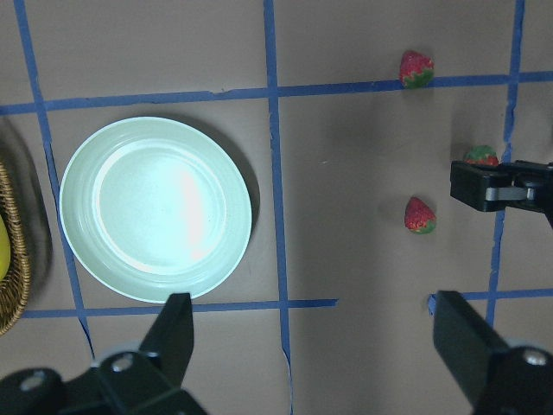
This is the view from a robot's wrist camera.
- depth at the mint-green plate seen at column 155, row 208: 0.434 meters
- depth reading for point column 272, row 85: 0.403 meters
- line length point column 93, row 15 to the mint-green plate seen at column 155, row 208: 0.197 meters
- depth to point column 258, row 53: 0.394 meters
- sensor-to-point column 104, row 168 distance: 0.419 meters
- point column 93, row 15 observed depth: 0.387 meters
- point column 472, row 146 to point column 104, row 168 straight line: 0.381 meters
